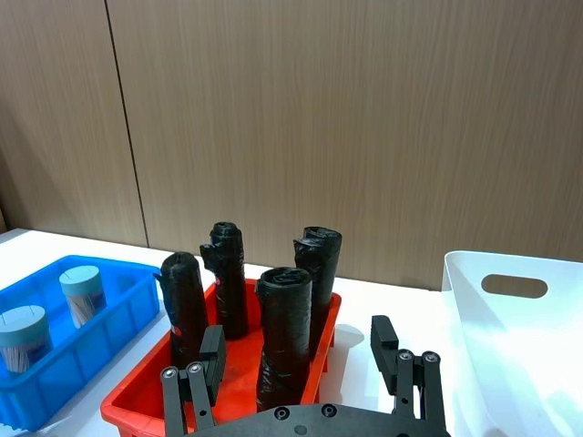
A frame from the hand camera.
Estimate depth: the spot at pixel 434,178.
Around 0.544 m.
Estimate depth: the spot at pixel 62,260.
Around 0.559 m.
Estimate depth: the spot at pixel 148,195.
Around 0.720 m.
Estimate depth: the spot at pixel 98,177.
Around 0.741 m.
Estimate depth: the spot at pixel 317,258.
Around 0.415 m.
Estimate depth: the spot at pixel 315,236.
Around 0.420 m.
